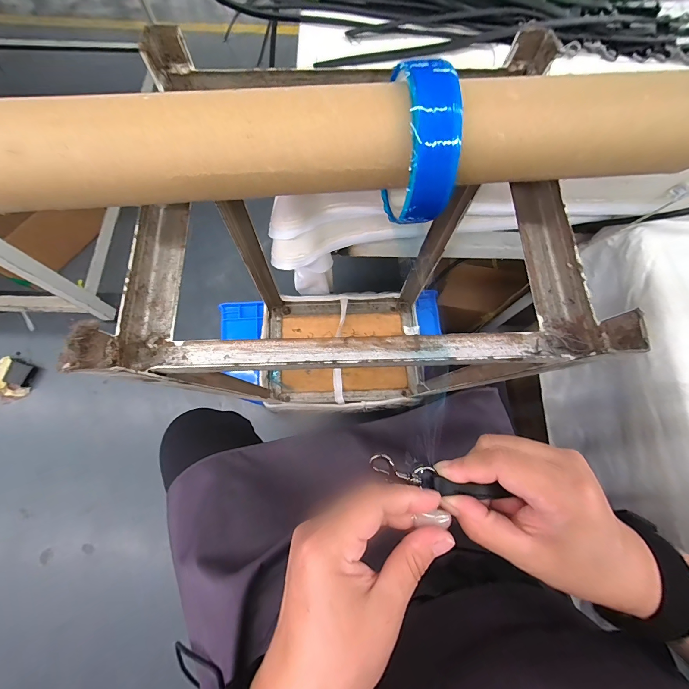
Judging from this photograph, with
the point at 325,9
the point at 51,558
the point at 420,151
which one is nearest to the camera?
the point at 420,151

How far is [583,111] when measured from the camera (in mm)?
190

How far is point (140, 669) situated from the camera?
0.898 metres

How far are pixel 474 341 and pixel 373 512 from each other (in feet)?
0.443

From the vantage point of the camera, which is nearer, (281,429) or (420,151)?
(420,151)

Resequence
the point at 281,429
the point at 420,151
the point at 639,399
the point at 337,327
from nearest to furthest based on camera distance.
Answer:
the point at 420,151
the point at 639,399
the point at 281,429
the point at 337,327

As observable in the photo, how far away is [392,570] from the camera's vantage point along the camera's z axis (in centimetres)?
17.7

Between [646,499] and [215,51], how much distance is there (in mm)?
940

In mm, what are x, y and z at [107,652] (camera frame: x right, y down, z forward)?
(-681, 886, 907)

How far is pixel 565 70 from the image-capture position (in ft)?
1.323

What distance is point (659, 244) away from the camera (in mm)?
471

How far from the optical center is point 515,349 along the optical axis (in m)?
0.228

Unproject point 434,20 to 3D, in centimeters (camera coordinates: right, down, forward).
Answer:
(11.6, -42.0, 40.4)

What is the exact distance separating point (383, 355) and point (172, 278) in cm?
17.0

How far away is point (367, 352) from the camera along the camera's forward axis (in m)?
0.224

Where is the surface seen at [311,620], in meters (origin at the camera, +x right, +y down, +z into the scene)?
(-0.016, 0.137, 0.157)

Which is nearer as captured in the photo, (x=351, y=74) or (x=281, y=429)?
(x=351, y=74)

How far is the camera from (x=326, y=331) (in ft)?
2.350

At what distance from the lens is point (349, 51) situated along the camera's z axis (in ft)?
1.271

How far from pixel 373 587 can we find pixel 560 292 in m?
0.240

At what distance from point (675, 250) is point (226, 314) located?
2.672 feet

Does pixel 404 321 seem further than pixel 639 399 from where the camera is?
Yes

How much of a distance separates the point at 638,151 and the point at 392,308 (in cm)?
53.4
